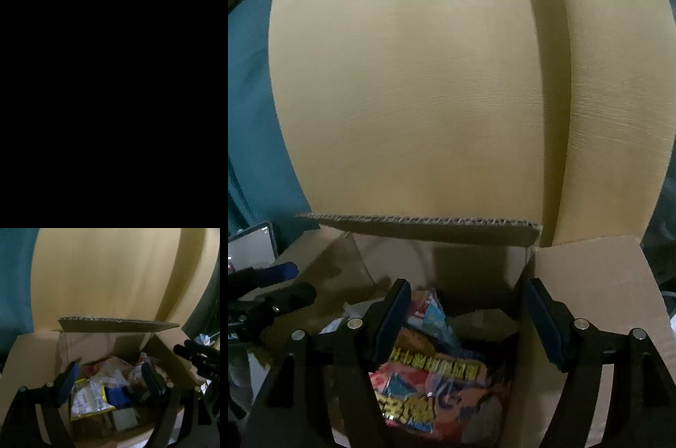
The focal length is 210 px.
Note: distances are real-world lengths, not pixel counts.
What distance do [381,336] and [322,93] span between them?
243 millimetres

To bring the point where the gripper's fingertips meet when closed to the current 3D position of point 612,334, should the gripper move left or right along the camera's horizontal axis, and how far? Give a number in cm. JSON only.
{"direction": "right", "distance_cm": 5.6}

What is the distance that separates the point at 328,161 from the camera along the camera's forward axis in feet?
0.752

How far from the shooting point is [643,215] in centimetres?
13.7

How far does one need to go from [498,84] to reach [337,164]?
0.669ft

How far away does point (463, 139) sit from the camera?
20.7 centimetres

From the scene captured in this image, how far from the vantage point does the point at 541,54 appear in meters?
0.134

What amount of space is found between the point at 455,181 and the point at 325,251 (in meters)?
0.210

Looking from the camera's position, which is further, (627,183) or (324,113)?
(324,113)

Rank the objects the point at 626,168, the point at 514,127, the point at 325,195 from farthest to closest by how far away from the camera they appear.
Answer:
the point at 325,195, the point at 514,127, the point at 626,168

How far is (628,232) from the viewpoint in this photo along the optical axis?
0.157 meters

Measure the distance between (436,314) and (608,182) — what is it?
0.622 ft

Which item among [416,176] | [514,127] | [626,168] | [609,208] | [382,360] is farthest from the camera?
[416,176]

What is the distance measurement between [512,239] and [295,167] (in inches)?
12.20

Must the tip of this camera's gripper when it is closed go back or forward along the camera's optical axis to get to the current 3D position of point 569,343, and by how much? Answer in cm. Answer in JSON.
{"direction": "back", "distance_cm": 6.7}

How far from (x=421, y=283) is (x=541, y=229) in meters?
0.225

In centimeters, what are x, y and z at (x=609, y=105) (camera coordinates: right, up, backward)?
(10.6, 8.3, -9.8)

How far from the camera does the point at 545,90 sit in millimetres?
154

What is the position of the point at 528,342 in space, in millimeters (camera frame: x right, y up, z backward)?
(60, -96, -143)

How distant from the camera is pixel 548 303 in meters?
0.085

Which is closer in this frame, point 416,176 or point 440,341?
point 440,341

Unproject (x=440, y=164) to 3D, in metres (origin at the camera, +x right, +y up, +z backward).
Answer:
(-0.012, 0.063, -0.221)

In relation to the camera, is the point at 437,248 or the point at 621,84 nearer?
the point at 621,84

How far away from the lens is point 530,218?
0.236 meters

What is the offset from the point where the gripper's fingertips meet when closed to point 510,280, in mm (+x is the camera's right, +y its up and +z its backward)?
(64, -34, -131)

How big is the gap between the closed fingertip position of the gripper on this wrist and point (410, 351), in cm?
7.4

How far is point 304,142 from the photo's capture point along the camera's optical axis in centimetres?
21.5
